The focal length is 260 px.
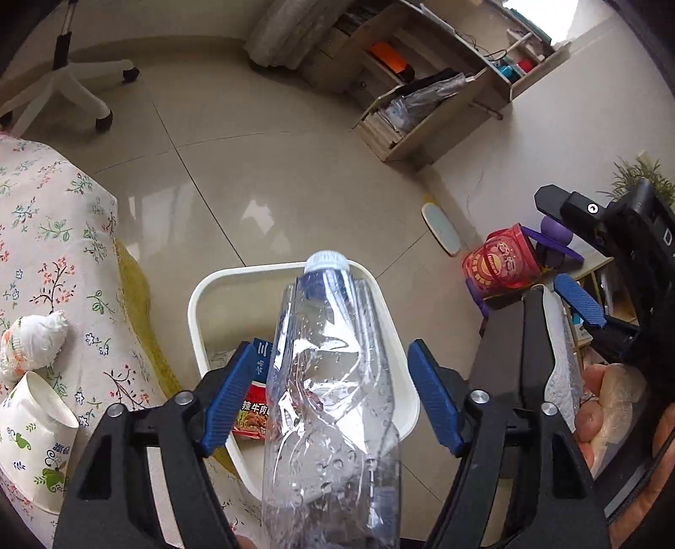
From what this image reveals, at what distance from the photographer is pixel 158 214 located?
44.7cm

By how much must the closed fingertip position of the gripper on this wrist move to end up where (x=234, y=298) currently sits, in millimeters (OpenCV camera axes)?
(-93, -16, 107)

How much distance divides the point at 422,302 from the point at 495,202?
0.75 m

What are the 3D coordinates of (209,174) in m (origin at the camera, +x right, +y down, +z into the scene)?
(-0.305, -0.260, 0.555)

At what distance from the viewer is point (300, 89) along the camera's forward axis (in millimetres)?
1027

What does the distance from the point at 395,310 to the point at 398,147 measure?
76.4cm

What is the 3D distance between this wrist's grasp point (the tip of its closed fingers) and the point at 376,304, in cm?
18.9

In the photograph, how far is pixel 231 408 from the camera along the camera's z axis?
79 millimetres

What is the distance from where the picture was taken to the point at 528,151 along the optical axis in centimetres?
85.9

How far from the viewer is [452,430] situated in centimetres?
6.3

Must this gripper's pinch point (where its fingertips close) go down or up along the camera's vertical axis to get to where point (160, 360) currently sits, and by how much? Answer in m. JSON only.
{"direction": "down", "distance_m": 0.093}

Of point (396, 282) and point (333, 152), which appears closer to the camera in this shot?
point (396, 282)

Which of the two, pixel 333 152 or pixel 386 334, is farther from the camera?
pixel 333 152

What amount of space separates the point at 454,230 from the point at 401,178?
1.262ft

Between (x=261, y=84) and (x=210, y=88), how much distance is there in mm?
273

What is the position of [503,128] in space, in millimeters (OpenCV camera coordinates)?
(826, -728, 893)

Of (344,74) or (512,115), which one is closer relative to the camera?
(512,115)

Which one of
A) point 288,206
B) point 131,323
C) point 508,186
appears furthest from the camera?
point 508,186

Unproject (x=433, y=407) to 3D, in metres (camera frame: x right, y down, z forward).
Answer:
(0.036, 0.045, 0.079)

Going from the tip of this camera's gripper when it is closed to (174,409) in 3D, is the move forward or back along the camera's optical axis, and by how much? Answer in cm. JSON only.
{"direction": "back", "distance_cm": 6.6}

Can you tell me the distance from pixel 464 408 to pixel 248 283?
0.21 m

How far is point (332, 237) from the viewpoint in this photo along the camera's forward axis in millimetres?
709

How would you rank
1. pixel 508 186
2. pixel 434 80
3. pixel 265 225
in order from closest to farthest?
pixel 265 225 → pixel 434 80 → pixel 508 186

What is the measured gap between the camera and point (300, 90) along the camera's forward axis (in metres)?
1.02

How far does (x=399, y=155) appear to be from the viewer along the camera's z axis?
1.16m

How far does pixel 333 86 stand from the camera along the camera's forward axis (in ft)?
3.90

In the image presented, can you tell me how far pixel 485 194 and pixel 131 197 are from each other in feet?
4.65
